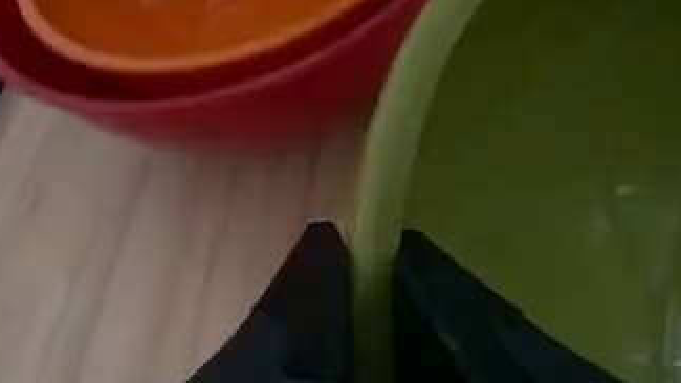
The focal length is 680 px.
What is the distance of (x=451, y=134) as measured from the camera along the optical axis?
0.137m

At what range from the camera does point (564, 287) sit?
16.1 centimetres

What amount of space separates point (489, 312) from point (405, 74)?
4.2 centimetres

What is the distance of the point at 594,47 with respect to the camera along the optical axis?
0.159m

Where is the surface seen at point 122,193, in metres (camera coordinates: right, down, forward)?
(-0.121, 0.001, 0.375)

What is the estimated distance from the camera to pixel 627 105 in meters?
0.169

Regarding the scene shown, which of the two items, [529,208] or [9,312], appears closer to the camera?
[529,208]

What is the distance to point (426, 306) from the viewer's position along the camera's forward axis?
80 mm

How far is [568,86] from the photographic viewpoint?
159 mm

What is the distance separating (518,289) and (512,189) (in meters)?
0.022

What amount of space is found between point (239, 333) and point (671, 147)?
14.4cm

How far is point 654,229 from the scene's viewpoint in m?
0.175

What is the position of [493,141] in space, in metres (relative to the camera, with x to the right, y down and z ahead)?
(0.033, -0.011, 0.147)

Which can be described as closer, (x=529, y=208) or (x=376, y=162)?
(x=376, y=162)

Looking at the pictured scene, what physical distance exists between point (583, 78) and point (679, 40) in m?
0.028

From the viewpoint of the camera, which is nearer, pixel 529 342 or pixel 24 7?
pixel 529 342

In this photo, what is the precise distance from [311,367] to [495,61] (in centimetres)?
9.7

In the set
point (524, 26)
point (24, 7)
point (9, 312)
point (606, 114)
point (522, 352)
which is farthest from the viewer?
point (9, 312)

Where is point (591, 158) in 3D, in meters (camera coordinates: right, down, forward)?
(0.062, -0.008, 0.168)

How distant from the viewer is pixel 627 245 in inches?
6.79

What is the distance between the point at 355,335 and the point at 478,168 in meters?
0.081

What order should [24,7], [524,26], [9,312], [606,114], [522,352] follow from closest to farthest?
1. [522,352]
2. [524,26]
3. [606,114]
4. [24,7]
5. [9,312]

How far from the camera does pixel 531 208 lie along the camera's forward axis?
0.513ft
